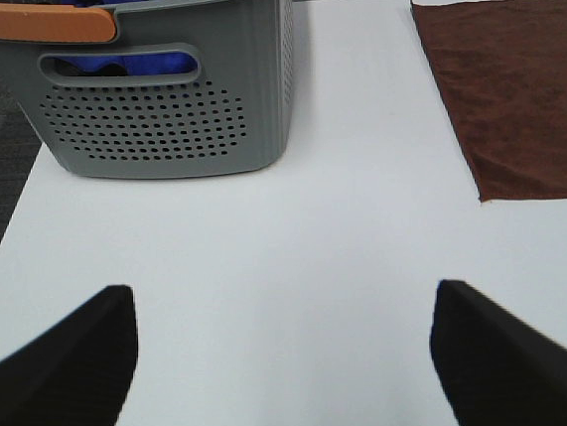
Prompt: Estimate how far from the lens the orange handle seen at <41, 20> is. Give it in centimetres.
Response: About 32.9cm from the camera.

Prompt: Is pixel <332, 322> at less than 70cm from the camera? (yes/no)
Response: yes

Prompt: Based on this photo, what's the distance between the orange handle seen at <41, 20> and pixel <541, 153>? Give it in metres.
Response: About 0.446m apart.

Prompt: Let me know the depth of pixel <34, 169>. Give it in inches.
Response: Looks like 19.9in.

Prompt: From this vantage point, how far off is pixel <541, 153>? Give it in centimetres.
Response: Depth: 47.7cm.

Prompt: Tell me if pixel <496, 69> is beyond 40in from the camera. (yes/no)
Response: no

